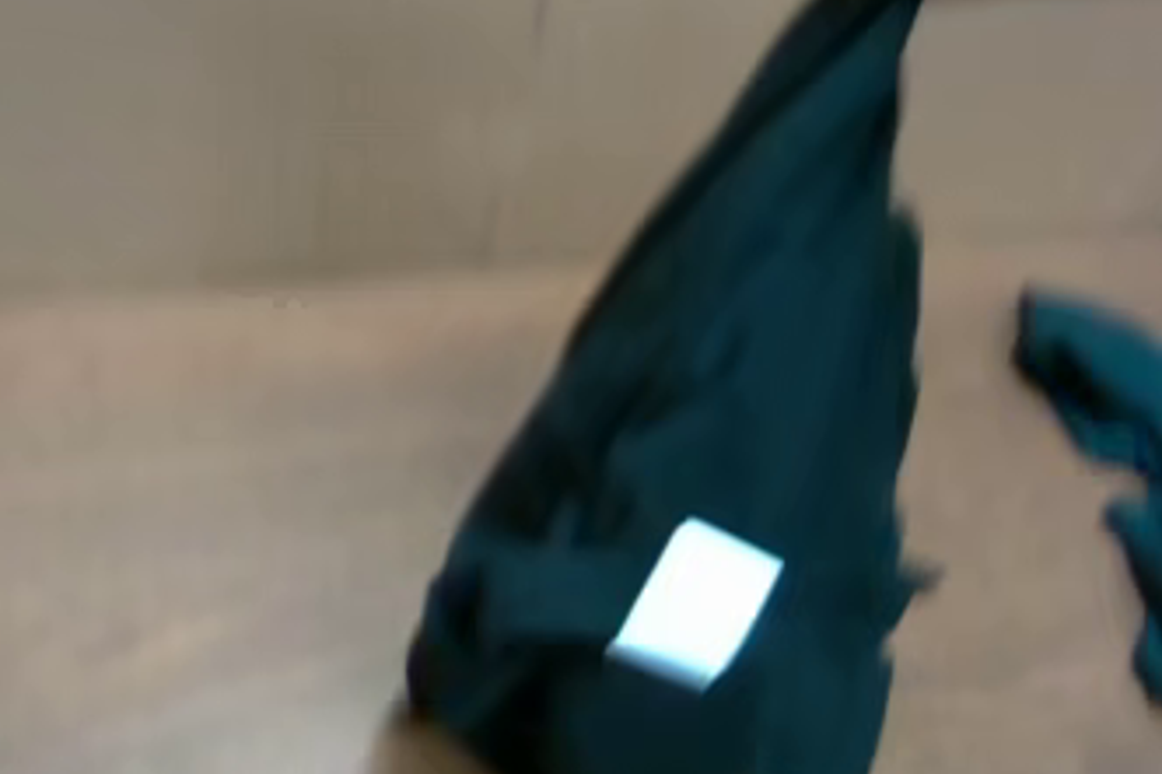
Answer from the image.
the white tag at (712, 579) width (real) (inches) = 1.4
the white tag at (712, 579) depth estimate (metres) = 0.348
